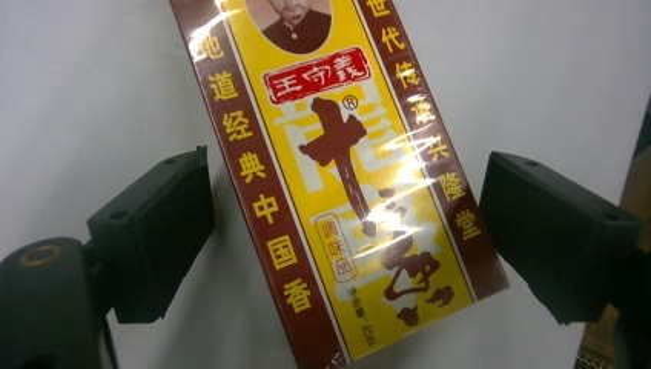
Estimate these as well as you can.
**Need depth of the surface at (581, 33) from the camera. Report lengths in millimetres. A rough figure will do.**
Around 134mm.

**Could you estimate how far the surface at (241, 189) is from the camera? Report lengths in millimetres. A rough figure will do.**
Looks like 80mm.

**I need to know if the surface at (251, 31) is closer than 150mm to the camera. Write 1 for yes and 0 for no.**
1

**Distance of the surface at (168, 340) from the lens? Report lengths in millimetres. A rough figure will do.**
The camera is 93mm from the surface at (168, 340).

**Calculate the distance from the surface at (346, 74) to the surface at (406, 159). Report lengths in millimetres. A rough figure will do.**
roughly 27mm

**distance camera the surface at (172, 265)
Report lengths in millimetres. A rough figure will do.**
It's about 70mm away.

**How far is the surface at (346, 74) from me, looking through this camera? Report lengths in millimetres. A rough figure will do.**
The depth is 88mm.

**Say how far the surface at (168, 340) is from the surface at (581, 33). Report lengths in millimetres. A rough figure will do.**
Roughly 185mm.

